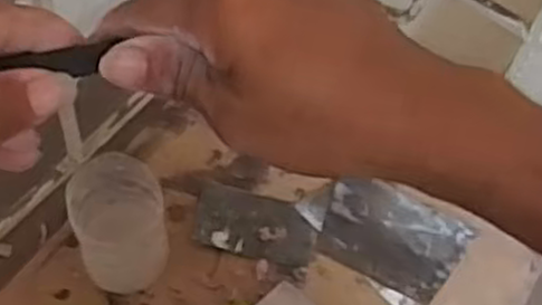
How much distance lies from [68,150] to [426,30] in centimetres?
68.7

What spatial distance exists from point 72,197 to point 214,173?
0.636 ft

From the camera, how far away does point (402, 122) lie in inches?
11.42

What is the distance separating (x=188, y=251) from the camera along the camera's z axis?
828 mm

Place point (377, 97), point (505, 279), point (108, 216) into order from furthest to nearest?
point (505, 279) → point (108, 216) → point (377, 97)

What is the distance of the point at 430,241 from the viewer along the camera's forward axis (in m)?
0.852

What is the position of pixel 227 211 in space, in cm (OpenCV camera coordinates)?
(-4.3, 5.8, 83.6)

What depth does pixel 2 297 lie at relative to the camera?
78.1 cm

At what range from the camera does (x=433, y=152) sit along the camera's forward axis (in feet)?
0.956

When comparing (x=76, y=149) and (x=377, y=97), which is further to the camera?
(x=76, y=149)

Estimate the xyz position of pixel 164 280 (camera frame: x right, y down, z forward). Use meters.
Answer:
(-0.102, 0.123, 0.812)

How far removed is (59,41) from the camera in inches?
13.19

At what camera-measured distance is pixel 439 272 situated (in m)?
0.836

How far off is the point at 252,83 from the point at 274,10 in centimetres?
2.6

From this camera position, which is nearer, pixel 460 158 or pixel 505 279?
pixel 460 158

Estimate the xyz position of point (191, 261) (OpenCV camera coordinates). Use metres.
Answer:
(-0.077, 0.106, 0.824)

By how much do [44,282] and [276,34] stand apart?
57.3cm

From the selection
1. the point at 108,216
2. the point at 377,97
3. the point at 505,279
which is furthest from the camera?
the point at 505,279

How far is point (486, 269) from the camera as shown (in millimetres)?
834

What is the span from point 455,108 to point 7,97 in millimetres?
161

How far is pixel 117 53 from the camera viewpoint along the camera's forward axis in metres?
0.312

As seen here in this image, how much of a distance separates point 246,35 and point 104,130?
0.565 metres

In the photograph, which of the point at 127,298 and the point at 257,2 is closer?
the point at 257,2
